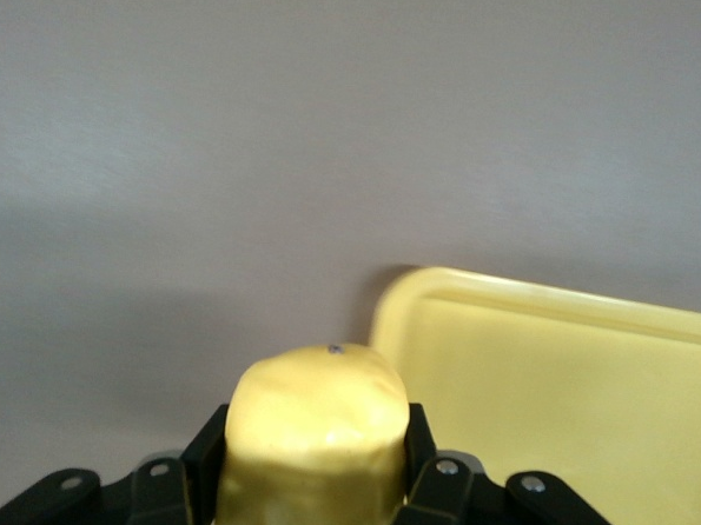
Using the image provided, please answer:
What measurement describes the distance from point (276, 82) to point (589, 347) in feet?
0.87

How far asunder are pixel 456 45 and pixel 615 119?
0.372ft

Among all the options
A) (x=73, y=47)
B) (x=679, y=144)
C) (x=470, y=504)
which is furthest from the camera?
(x=679, y=144)

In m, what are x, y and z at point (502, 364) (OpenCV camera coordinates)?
(0.101, 0.068, 0.303)

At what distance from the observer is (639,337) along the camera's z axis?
306 mm

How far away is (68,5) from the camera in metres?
0.27

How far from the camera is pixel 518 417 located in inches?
12.08

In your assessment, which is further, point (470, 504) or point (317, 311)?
point (317, 311)

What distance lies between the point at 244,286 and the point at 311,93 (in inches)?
4.99

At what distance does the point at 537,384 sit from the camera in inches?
12.02

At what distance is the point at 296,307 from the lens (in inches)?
11.54

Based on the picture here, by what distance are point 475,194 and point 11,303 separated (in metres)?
0.30

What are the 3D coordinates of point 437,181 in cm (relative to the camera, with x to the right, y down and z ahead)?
(5.5, -5.1, 29.0)

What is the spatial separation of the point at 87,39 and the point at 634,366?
40.5 centimetres

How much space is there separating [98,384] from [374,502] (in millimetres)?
239

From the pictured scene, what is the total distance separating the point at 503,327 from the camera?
0.30 meters

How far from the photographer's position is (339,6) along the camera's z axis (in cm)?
27.7

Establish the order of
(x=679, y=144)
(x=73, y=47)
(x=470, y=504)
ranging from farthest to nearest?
(x=679, y=144), (x=73, y=47), (x=470, y=504)

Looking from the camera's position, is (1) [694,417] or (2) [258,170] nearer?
(2) [258,170]

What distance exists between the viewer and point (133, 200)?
0.921 feet

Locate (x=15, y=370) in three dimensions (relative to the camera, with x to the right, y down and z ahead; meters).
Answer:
(-0.214, 0.069, 0.286)

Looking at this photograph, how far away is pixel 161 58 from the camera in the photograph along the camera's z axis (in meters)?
0.27

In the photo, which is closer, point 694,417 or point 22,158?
point 22,158
